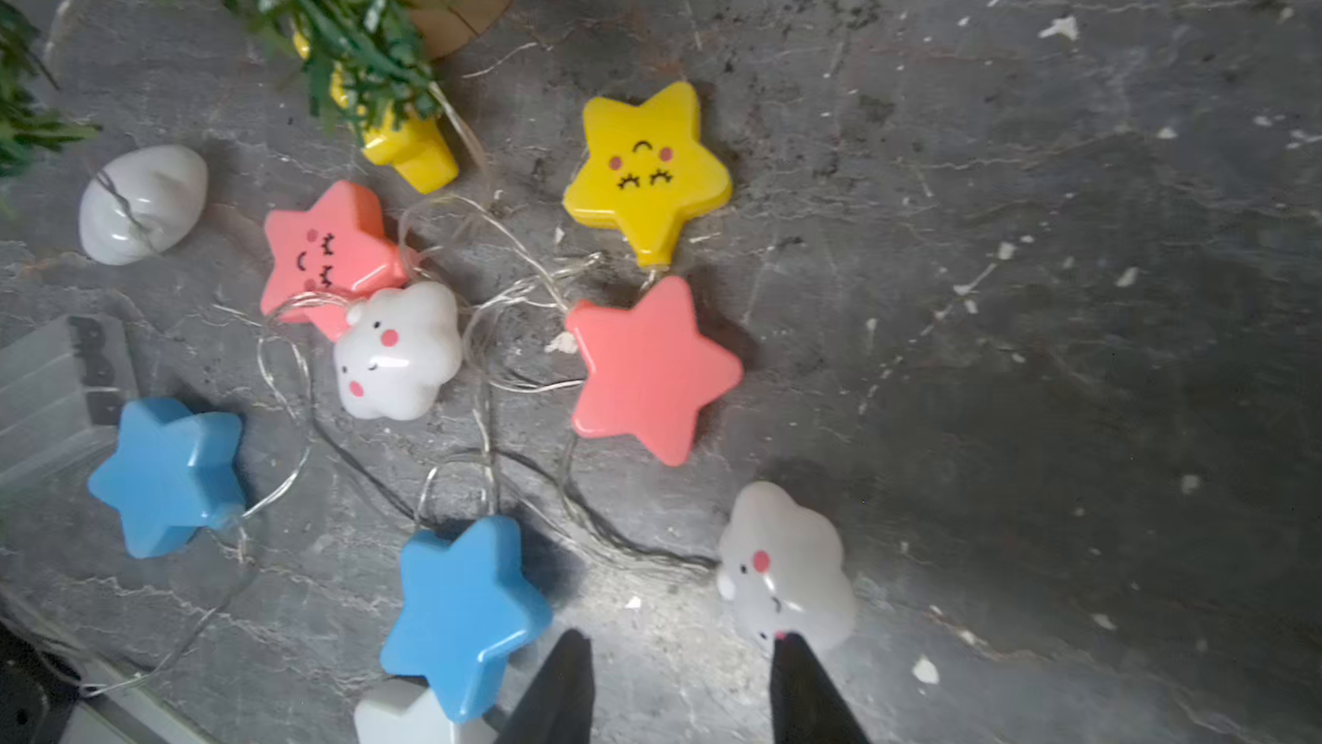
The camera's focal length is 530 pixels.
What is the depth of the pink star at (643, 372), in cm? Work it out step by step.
Actual span: about 5.0 cm
Opposite edges: (589, 376), (741, 366)
Apparent span = sqrt((741 - 589)^2 + (376 - 366)^2) = 152 px
Depth = focal length * actual span / apparent span = 530 * 5.0 / 152 = 17.4 cm
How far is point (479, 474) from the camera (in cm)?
20.0
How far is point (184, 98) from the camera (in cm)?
23.2
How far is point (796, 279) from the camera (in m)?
0.19
